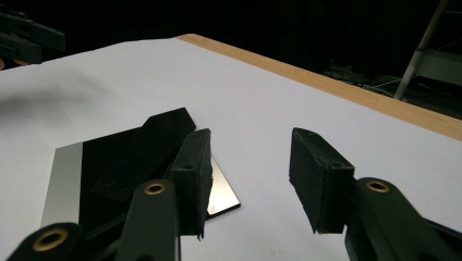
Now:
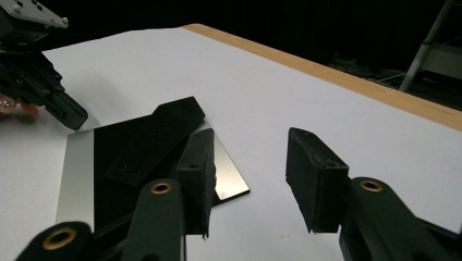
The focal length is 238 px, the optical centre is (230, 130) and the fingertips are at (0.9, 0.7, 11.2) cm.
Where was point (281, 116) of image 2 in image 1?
[274, 126]
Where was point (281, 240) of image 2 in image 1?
[272, 257]
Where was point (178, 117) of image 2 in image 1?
[168, 129]
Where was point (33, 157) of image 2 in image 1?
[19, 172]
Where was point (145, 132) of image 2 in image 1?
[135, 144]
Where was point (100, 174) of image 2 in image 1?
[87, 190]
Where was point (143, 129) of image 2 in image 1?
[133, 142]
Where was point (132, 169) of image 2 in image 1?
[120, 183]
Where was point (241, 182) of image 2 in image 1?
[231, 195]
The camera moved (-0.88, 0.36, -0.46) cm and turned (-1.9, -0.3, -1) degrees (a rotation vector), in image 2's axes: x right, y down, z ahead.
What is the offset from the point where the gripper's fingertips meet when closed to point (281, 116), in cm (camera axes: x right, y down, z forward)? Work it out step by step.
Match in image 1: (274, 126)
Lens distortion: small
Without the rotation = (274, 126) rotated by (1.9, 0.3, 1) degrees = (275, 119)
Disparity in x = 275 - 281 = -6 px, too small to triangulate
Depth ≈ 30.6 cm
Right of the camera = (x - centre x) · depth / focal length = (281 - 230) · 30.6 / 238 = 6.6 cm
Down from the camera = (y - centre y) · depth / focal length = (116 - 130) · 30.6 / 238 = -1.8 cm
Offset = (right, down, depth) - fingertips = (6.6, -1.8, 30.6) - (0.9, 0.7, 11.2) = (5.7, -2.5, 19.4) cm
Is that point where the fingertips would close? no
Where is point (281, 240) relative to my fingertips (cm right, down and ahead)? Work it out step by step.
Match in image 1: (272, 257)
Lens distortion: small
Without the rotation = (272, 257) rotated by (1.9, 0.3, 1) degrees = (270, 248)
Disparity in x = 270 - 281 = -11 px
Pixels from centre = 270 - 230 = 40 px
Depth = (focal length · move right - pixels from centre · move ahead) / disparity = (238 · (-0.88) - 40 · (-0.46)) / (-11) = (-209.44 - (-18.4)) / (-11) = -191.04 / (-11) = 17.4 cm
Right of the camera ≈ 3.8 cm
Down from the camera ≈ 8.2 cm
Offset = (right, down, depth) - fingertips = (3.8, 8.2, 17.4) - (0.9, 0.7, 11.2) = (2.9, 7.5, 6.2) cm
Is that point where the fingertips would close? no
